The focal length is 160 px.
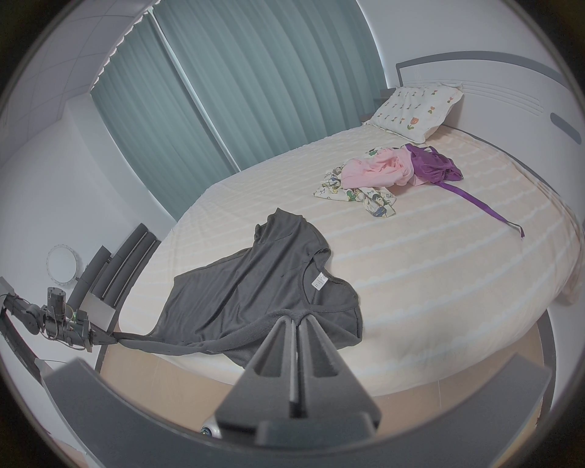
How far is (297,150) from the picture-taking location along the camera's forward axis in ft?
3.793

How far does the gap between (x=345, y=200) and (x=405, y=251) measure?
9.73 inches

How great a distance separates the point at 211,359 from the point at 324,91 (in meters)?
1.885

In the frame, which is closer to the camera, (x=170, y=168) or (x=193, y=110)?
(x=193, y=110)

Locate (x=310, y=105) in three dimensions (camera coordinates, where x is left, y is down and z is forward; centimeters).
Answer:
(-17.7, -122.5, 124.3)

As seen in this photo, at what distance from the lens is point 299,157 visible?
1000 millimetres

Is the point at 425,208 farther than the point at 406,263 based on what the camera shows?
Yes

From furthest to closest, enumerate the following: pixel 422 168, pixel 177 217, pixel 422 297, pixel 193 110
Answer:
pixel 177 217 > pixel 193 110 > pixel 422 168 > pixel 422 297

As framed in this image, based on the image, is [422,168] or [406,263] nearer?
[406,263]

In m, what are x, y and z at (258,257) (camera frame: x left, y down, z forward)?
(0.095, 0.065, 0.437)

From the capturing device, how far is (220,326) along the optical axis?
1.044 feet

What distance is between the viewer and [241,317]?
323 millimetres

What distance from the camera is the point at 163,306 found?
463 mm

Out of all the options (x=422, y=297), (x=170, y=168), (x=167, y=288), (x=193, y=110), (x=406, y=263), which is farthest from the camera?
(x=170, y=168)

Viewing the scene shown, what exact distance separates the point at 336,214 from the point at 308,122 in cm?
138.8

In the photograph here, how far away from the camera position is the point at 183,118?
4.173 ft

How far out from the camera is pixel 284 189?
71.4cm

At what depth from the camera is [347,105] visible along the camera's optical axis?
1.228 metres

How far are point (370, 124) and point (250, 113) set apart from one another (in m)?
1.122

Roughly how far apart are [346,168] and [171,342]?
0.745m

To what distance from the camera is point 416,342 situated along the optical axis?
0.570 ft

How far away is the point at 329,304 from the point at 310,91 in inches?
66.79

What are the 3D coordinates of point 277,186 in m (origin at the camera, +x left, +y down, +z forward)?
(0.073, -0.239, 0.772)
